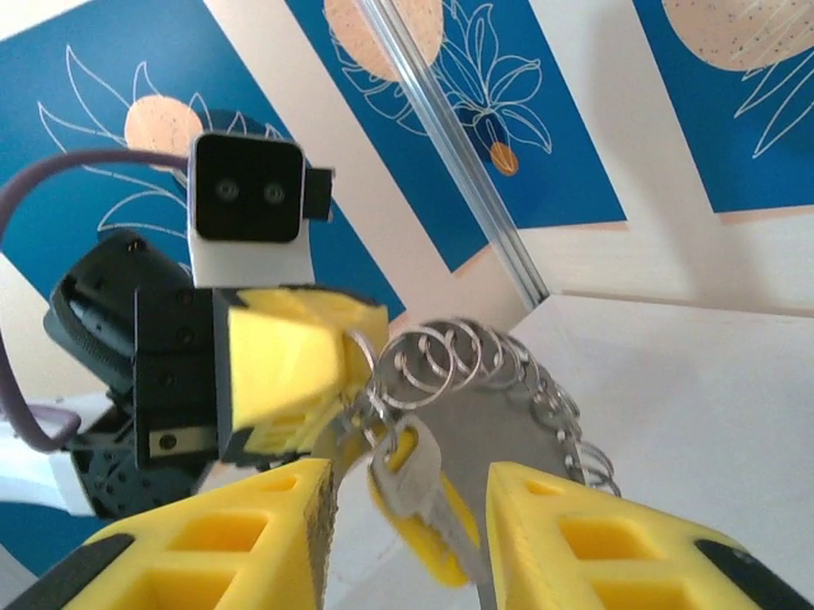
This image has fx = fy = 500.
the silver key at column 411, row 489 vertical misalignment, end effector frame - 2.6 cm down
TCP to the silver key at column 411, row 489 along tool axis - 2.3 cm
